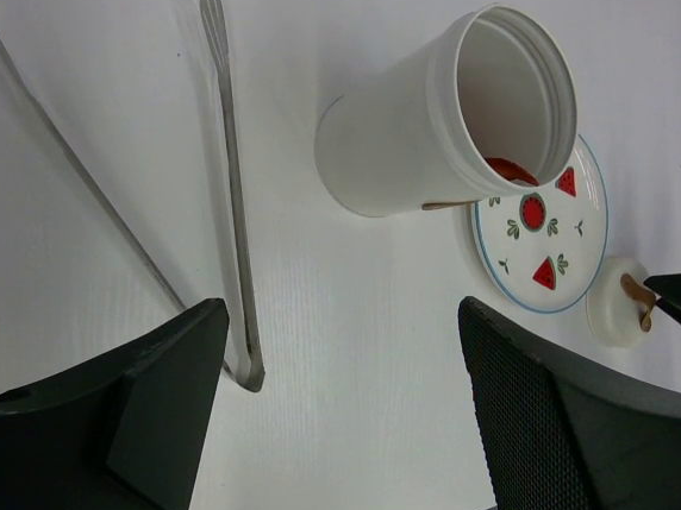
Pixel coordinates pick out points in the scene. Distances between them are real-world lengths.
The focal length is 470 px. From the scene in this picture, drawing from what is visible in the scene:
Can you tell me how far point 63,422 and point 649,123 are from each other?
73.5 cm

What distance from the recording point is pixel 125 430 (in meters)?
0.08

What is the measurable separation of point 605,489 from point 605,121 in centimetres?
60.0

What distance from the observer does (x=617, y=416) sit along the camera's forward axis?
0.208 feet

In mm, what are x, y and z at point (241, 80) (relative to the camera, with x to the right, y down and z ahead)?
(-72, -126, 332)

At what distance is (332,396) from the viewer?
1.189 ft

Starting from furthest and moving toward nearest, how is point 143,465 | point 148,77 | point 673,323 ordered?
point 673,323, point 148,77, point 143,465

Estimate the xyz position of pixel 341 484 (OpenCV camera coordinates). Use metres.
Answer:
(0.000, 0.179, 0.363)

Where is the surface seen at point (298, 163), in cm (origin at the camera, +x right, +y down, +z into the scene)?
(-3.2, -7.0, 35.4)

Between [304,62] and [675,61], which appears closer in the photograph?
[304,62]

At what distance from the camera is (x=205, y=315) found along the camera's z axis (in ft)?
0.42

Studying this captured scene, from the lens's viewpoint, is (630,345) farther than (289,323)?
Yes

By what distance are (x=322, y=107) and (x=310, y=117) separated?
14mm

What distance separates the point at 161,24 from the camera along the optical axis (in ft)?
1.00

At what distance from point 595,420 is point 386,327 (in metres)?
0.32

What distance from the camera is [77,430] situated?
0.223 ft

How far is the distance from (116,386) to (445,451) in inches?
15.55

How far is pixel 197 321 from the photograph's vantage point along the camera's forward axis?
0.400ft

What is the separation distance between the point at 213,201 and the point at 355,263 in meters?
0.12

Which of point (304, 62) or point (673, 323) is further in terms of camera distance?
point (673, 323)

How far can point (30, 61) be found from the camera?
0.27 m

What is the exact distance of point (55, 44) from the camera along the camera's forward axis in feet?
0.90

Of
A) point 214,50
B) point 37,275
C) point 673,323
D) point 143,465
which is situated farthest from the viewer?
point 673,323
